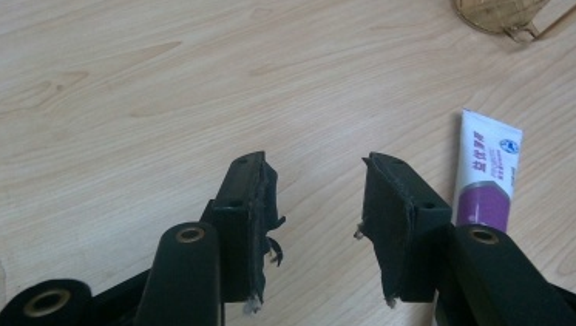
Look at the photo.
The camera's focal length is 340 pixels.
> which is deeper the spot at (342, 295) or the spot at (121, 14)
The spot at (121, 14).
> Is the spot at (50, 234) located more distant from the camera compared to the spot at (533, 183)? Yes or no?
No.
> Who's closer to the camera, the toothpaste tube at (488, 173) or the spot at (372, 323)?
The spot at (372, 323).
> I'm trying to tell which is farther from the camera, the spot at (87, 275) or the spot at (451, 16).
The spot at (451, 16).
